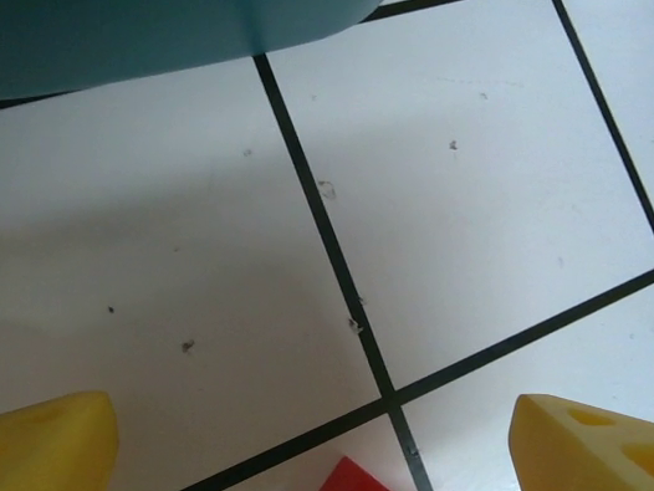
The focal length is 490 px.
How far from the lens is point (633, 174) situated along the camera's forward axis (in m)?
0.15

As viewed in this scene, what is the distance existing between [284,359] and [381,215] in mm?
45

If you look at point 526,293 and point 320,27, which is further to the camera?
point 526,293

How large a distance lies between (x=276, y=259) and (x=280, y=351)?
0.074 feet

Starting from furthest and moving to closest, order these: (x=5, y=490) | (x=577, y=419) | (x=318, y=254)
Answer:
(x=318, y=254) > (x=577, y=419) > (x=5, y=490)

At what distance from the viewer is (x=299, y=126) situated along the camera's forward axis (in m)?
0.13

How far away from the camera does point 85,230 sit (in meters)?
0.11

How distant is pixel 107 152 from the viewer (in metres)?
0.12

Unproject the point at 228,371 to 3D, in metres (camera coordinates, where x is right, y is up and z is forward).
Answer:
(-0.023, -0.030, 0.115)

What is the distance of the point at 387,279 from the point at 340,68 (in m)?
0.06

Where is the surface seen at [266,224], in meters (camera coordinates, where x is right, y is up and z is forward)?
(-0.015, 0.005, 0.123)

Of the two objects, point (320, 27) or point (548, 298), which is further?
point (548, 298)

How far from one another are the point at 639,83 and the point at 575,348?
0.09m

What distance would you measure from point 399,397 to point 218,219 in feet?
0.21

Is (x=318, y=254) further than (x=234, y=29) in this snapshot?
Yes

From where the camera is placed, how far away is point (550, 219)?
0.475 feet

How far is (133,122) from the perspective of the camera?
11.8cm

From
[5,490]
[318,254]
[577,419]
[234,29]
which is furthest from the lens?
[318,254]

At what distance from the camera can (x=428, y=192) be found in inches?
5.34

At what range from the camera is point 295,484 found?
4.54 inches

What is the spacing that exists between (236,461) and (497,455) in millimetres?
67

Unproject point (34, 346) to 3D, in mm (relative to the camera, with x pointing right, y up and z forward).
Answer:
(-65, -22, 105)

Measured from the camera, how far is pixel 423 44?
0.467 ft
